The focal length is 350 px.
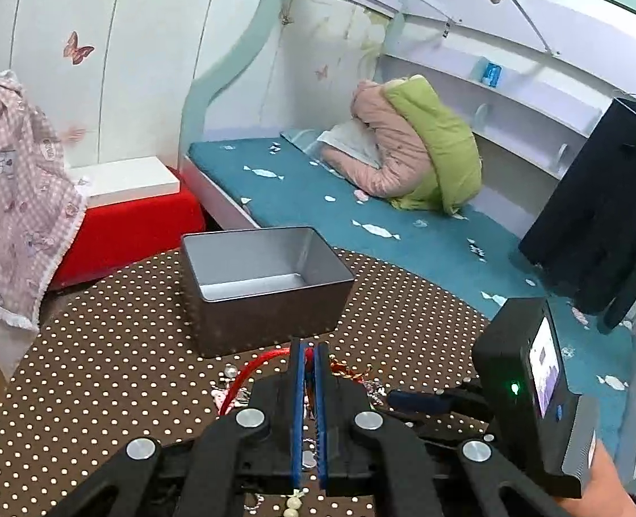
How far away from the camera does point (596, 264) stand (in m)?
1.011

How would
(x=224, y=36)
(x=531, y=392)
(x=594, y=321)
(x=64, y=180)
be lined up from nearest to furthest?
(x=531, y=392)
(x=64, y=180)
(x=594, y=321)
(x=224, y=36)

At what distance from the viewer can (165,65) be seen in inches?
46.14

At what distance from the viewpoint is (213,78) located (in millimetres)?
1329

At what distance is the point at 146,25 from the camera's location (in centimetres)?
100.8

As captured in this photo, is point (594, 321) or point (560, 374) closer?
point (560, 374)

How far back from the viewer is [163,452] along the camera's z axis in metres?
0.066

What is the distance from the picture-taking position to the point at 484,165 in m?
1.603

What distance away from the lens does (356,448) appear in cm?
7.2

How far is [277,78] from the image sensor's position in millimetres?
1544

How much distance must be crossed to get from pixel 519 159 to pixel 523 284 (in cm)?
67.9

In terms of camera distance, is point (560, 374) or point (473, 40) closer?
point (560, 374)

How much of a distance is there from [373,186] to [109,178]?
1.060 metres

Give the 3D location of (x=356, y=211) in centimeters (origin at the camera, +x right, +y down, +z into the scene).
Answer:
(14.3, -17.5, 129.0)

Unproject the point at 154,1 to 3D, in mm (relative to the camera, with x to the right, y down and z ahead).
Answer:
(-622, -995, 962)

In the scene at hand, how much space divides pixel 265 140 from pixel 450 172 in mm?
910

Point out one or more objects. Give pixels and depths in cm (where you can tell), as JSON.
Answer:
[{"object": "red cord", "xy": [242, 375]}, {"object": "tin", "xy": [263, 278], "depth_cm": 38.9}]

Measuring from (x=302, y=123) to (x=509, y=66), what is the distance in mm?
1162
